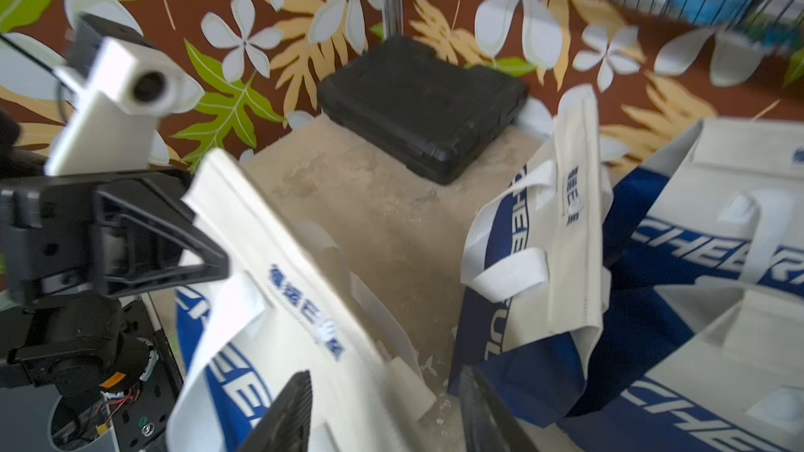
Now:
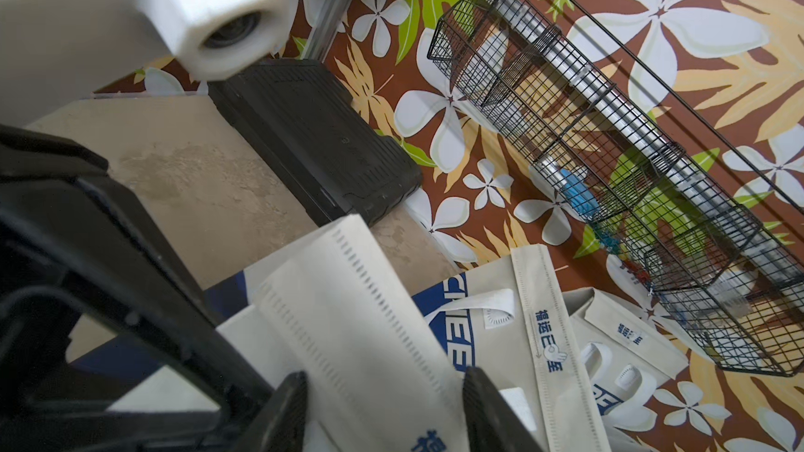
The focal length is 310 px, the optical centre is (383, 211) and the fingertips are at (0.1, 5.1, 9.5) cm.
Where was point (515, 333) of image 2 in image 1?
[555, 201]
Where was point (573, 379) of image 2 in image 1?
[583, 224]
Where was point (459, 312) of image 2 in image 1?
[520, 203]
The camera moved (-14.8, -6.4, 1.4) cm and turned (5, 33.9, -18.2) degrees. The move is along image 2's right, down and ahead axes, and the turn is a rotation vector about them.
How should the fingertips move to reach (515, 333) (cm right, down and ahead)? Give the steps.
Same point in image 1: (555, 201)
Lens distortion: small
Without the rotation = (555, 201) rotated by (-5, -33.9, 18.2) degrees = (351, 248)
Shift in x = 351 - 515 = -164 px
Pixels from centre = 351 - 383 = -32 px
Depth = (focal length * move right - pixels from centre * move ahead) / shift = (310 * (-14.8) - (-32) * 1.4) / (-164) = (-4588 - (-44.8)) / (-164) = -4543.2 / (-164) = 27.7 cm
Right of the camera: about 11.8 cm
Down from the camera: about 10.1 cm
Offset = (right, down, depth) - fingertips = (11.8, 10.1, 27.7) - (0.1, 5.1, 9.5) = (11.7, 5.0, 18.2) cm
Between the fingers? no
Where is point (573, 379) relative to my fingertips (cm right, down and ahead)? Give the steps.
Same point in image 1: (583, 224)
Lens distortion: small
Without the rotation = (583, 224) rotated by (-5, -33.9, 18.2) degrees = (365, 274)
Shift in x = 365 - 573 = -208 px
Pixels from centre = 365 - 383 = -18 px
Depth = (focal length * move right - pixels from centre * move ahead) / shift = (310 * (-14.8) - (-18) * 1.4) / (-208) = (-4588 - (-25.2)) / (-208) = -4562.8 / (-208) = 21.9 cm
Right of the camera: about 13.4 cm
Down from the camera: about 11.1 cm
Offset = (right, down, depth) - fingertips = (13.4, 11.1, 21.9) - (0.1, 5.1, 9.5) = (13.3, 6.0, 12.4) cm
Between the fingers? no
